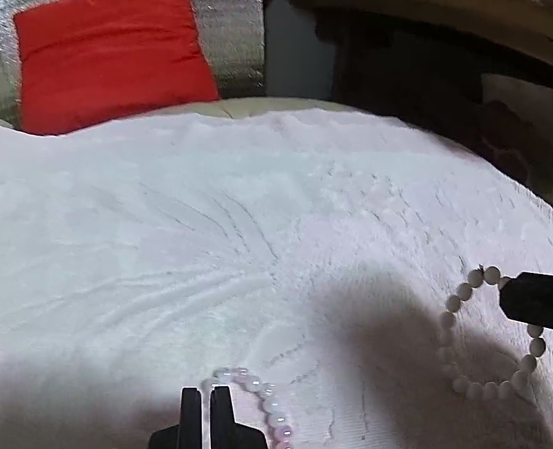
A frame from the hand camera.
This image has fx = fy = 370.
**Depth estimate for the white towel at (109, 264), please. (in millimetres)**
225mm

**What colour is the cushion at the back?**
The cushion is red.

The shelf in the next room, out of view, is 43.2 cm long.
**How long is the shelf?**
43.2 cm

**Tell me if the surface at (196, 309) is nearer to the camera than 100mm.**
nope

**Let me know how far beyond the surface at (187, 368) the surface at (236, 115) sits along the viewing direction. (in millimetres)**
412mm

**How far does the surface at (223, 444) lie from the point of view of this shot in millimetres?**
83mm

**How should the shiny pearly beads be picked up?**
Grip the strand gently and lift slowly so the string doesn't snap.

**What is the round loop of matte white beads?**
It looks like a beaded bracelet.

